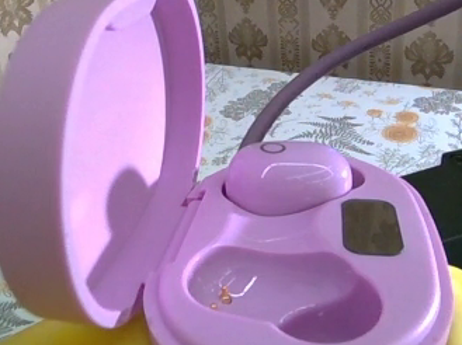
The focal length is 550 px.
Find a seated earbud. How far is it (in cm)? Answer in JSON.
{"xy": [275, 178], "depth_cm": 8.7}
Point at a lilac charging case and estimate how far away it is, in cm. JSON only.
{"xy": [250, 286], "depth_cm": 7.0}
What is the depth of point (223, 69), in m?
0.817
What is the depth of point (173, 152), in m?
0.101
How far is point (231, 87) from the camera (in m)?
0.757
